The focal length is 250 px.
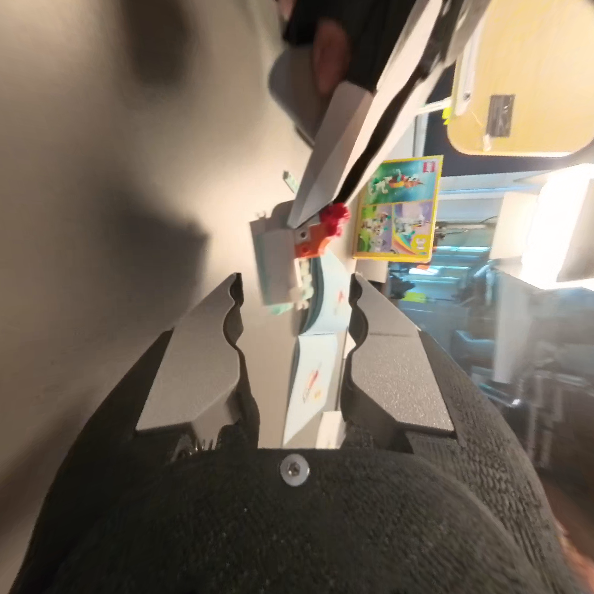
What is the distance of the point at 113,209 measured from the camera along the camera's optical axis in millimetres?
98

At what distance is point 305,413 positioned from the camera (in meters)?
0.34

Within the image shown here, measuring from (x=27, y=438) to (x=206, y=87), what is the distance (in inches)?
6.71

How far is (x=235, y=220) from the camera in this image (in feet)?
0.55

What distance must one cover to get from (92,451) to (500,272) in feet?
17.19

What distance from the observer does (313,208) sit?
0.13m

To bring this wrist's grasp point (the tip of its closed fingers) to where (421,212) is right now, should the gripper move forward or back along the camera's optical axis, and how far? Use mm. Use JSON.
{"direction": "forward", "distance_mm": 309}

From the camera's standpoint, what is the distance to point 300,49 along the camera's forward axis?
114mm

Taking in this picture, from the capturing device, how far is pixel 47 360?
0.08 metres

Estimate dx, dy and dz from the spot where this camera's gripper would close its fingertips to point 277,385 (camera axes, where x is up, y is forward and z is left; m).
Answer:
(-0.104, 0.101, 0.020)

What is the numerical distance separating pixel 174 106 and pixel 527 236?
878 millimetres

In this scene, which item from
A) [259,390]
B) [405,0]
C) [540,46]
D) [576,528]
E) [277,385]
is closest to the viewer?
[405,0]

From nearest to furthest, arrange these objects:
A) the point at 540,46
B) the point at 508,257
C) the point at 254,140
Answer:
1. the point at 254,140
2. the point at 540,46
3. the point at 508,257

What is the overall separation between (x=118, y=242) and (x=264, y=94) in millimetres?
155

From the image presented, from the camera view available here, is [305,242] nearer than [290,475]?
No

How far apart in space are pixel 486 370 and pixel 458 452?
599.8 cm

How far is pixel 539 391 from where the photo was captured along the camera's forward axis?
3711mm

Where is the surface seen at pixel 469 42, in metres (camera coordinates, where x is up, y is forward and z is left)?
(0.428, 0.419, -0.290)

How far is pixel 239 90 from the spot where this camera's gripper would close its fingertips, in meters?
0.12

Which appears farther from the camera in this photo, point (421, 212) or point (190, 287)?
point (421, 212)

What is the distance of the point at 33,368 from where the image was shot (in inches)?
3.20

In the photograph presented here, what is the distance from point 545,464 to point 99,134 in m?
5.77

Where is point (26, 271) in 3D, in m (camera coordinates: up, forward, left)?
(0.008, 0.078, 0.084)

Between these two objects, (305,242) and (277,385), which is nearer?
(305,242)

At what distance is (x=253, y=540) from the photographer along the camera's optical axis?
4.1 centimetres

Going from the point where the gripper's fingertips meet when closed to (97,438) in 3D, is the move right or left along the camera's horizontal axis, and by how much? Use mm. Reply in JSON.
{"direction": "left", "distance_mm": 47}

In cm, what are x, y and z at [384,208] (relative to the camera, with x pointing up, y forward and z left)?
(17.2, 48.6, -17.1)
